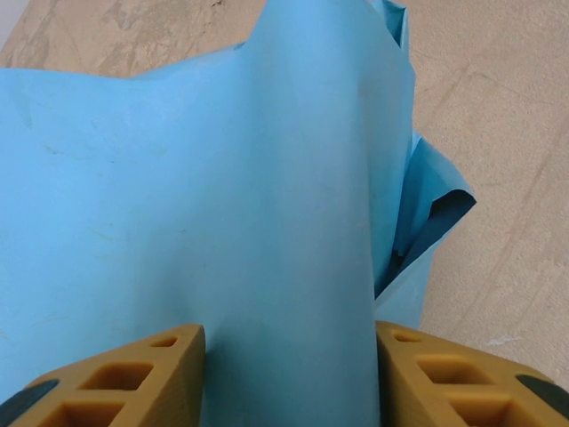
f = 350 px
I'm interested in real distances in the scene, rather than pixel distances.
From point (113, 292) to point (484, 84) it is 17.0 centimetres.
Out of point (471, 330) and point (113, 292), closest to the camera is point (113, 292).
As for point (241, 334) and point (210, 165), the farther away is point (210, 165).
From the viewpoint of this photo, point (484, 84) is 15.2 centimetres away.
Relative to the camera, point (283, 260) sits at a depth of 7.2 centimetres.
